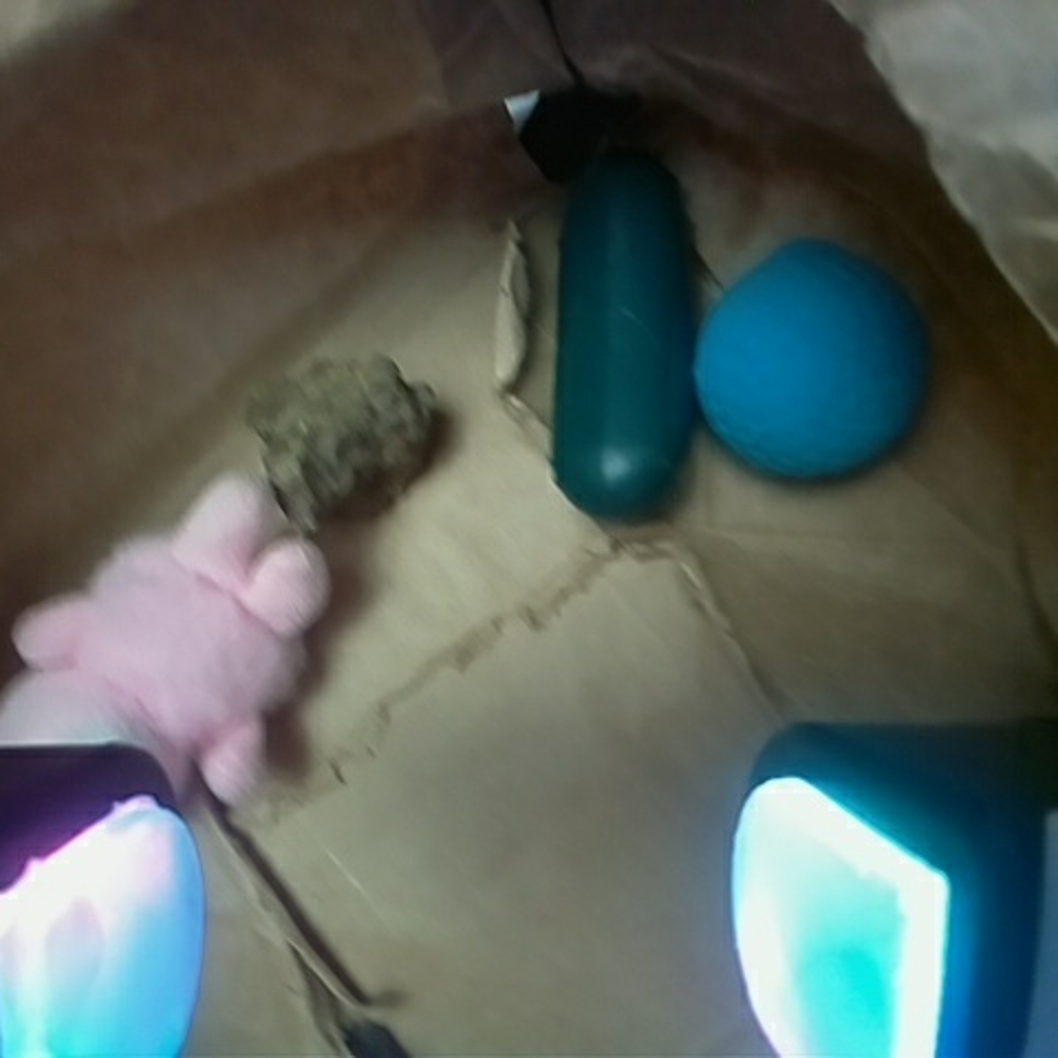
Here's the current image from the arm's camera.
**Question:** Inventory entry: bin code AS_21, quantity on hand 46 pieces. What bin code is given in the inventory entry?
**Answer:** The bin code is AS_21.

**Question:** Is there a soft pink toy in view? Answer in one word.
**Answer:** Yes

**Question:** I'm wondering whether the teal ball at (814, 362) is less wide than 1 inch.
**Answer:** Nope

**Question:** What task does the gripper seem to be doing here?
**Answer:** Picking up small objects

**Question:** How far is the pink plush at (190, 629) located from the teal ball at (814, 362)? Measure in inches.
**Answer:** 5 inches

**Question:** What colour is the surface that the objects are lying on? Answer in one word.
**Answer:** Brown

